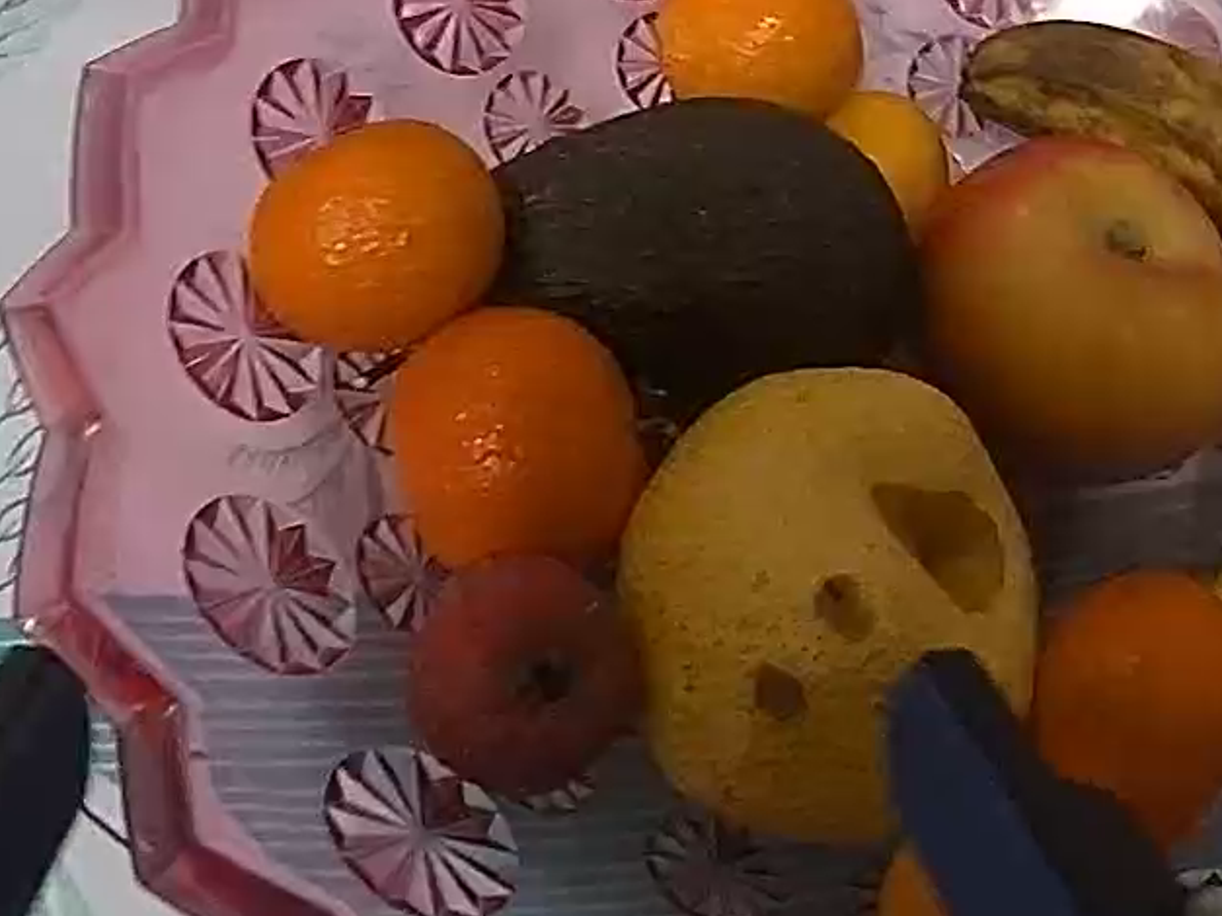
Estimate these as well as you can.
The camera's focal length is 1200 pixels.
When swapping the small dark red fruit seen at (525, 681) and the yellow pear, which object travels toward the right of the frame: the small dark red fruit seen at (525, 681) or the yellow pear?
Answer: The small dark red fruit
On a mirror-reversed display of this view, which side of the small dark red fruit seen at (525, 681) would the yellow pear show up on, left or right?
Answer: Left
Sweeping a ruler's edge top-to-bottom across the picture, which object does it meet first, the avocado or the yellow pear?
Answer: The avocado
